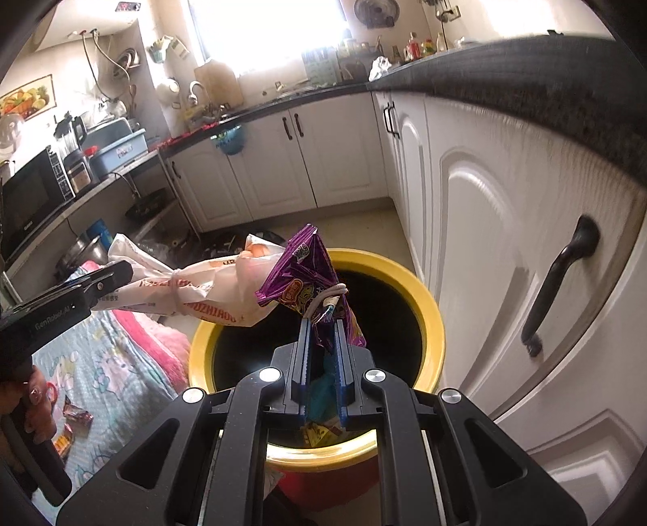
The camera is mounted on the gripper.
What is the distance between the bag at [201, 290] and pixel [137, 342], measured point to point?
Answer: 15.6 cm
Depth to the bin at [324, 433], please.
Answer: It's 30.1 cm away.
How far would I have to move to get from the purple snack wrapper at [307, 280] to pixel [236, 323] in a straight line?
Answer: 6.9 cm or so.
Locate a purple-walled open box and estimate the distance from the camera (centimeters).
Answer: I can't find the purple-walled open box in this picture.
